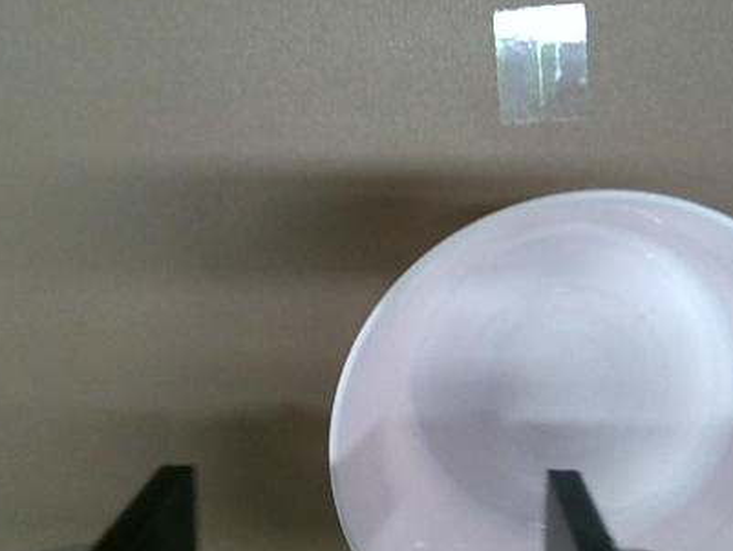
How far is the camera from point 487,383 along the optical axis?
7.99 inches

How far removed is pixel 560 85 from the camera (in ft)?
0.600

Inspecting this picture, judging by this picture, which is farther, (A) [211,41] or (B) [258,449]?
(B) [258,449]

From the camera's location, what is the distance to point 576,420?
203 mm

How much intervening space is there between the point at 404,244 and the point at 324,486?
0.078 m

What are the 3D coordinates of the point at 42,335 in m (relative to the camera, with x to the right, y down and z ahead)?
(-0.094, 0.017, 0.215)

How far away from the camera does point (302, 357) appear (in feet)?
0.683

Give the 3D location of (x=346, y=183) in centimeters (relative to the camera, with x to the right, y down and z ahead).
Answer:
(-0.5, -2.5, 19.6)

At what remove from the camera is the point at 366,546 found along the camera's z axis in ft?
0.584

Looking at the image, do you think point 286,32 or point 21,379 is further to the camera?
point 21,379

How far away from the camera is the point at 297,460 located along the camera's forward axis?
8.53 inches

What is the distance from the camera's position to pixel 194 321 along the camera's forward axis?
209 mm

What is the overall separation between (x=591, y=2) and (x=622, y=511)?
14.4 centimetres

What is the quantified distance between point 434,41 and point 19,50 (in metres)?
0.114

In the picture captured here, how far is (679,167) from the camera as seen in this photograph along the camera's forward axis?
0.185 meters

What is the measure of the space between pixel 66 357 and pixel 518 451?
0.135 m

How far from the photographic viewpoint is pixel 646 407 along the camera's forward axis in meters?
0.200

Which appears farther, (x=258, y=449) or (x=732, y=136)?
(x=258, y=449)

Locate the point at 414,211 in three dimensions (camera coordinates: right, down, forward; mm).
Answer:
(13, -18, 196)

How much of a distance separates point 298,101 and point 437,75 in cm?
3.8
